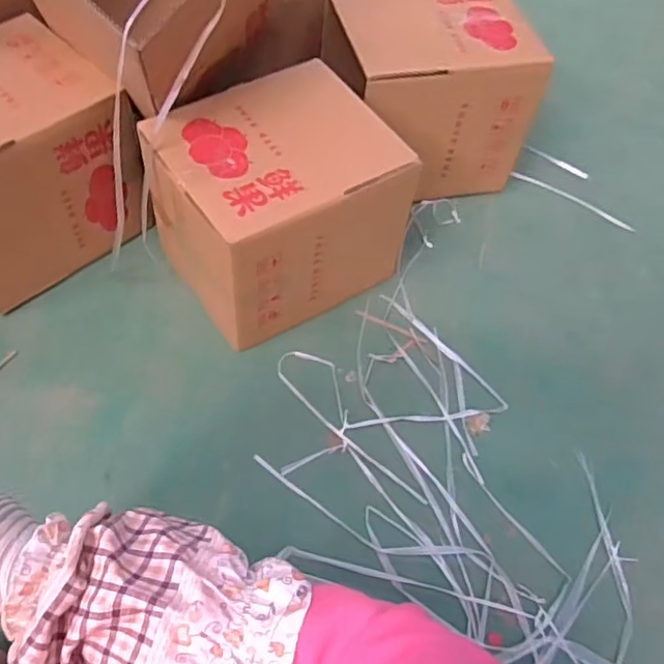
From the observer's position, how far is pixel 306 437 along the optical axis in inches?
41.02

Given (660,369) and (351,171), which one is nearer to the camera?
(351,171)

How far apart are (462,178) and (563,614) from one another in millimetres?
882

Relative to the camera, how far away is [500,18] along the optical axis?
1.304 meters

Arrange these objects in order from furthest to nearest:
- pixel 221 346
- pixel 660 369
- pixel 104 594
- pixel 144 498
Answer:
pixel 660 369 > pixel 221 346 > pixel 144 498 > pixel 104 594

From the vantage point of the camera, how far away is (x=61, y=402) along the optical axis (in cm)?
102.3

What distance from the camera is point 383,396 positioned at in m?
1.110

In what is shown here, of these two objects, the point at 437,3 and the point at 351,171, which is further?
the point at 437,3

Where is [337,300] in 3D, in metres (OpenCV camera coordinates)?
(0.007, -0.052, 1.188)

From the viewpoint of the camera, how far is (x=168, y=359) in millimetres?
1077

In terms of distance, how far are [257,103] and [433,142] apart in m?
0.381

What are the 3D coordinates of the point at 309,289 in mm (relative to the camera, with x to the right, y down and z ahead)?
(-43, -68, 1109)

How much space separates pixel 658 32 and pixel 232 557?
2.032 m

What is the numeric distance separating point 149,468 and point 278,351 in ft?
0.997

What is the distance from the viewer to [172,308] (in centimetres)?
113.8

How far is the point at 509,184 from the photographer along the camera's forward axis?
4.797 feet

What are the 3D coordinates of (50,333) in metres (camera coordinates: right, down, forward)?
(-0.514, 0.006, 1.114)

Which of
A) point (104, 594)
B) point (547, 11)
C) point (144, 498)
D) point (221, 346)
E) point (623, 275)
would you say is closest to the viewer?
point (104, 594)

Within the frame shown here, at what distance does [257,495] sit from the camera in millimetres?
990

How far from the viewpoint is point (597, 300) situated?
1.310 metres

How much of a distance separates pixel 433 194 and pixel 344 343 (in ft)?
1.430

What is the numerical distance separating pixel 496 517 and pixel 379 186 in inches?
22.16

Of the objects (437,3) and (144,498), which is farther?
(437,3)
